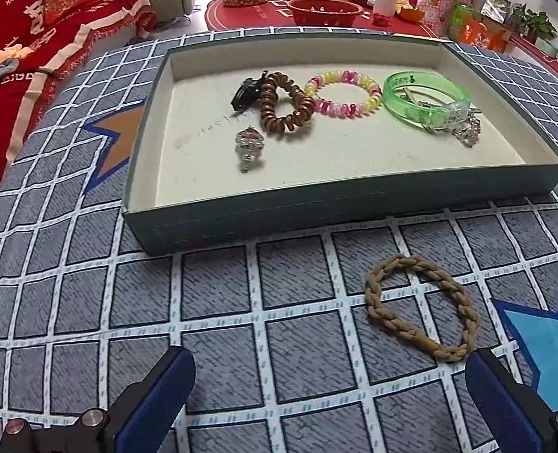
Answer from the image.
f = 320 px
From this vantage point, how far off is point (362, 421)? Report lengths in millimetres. 110 millimetres
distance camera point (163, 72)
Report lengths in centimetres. 24.6 centimetres
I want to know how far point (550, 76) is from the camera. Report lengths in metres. 0.373 metres
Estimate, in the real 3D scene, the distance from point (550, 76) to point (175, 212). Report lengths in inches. 24.4 inches
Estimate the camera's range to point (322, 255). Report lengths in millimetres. 160 millimetres
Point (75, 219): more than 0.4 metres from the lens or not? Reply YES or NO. NO
